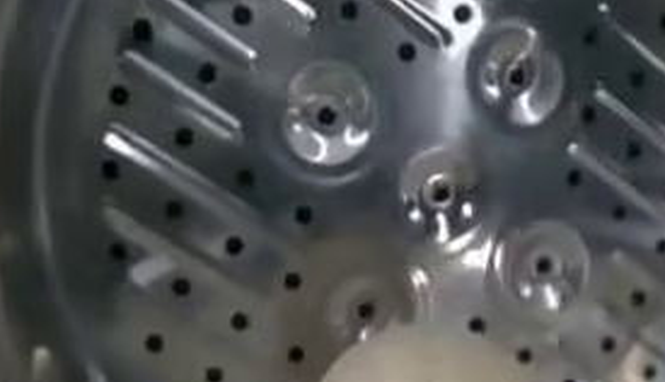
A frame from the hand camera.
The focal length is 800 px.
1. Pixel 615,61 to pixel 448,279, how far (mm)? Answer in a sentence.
The 3D distance between pixel 615,61 and pixel 448,279 comes to 105 millimetres.
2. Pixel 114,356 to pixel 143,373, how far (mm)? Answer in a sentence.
The 3D distance between pixel 114,356 and pixel 143,373 comes to 12 millimetres.
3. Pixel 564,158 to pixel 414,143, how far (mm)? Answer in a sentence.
The 3D distance between pixel 564,158 and pixel 414,143 comes to 60 millimetres.
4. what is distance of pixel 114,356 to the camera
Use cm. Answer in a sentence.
The depth of pixel 114,356 is 29.0 centimetres.
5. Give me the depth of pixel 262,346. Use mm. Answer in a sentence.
Looking through the camera, pixel 262,346 is about 298 millimetres away.
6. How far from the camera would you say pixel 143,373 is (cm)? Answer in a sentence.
The range from the camera to pixel 143,373 is 29.3 centimetres.
